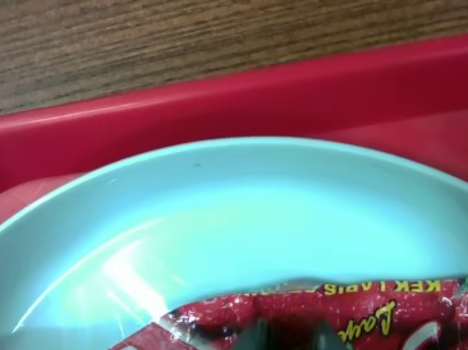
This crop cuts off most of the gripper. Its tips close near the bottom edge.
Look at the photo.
In this picture, the red snack wrapper is left of the gripper or right? Tell me briefly. I'm going with right.
In this picture, the pale blue plate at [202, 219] is left of the gripper or right? Tell me briefly. I'm going with left.
As the gripper's camera sees it, which way, up or down, to aim at the pale blue plate? Tell me briefly. Move the hand up.
For alignment with the red snack wrapper, how much vertical motion in the tool frame does the gripper need? Report lengths in mm. Tell me briefly. Approximately 9 millimeters up.
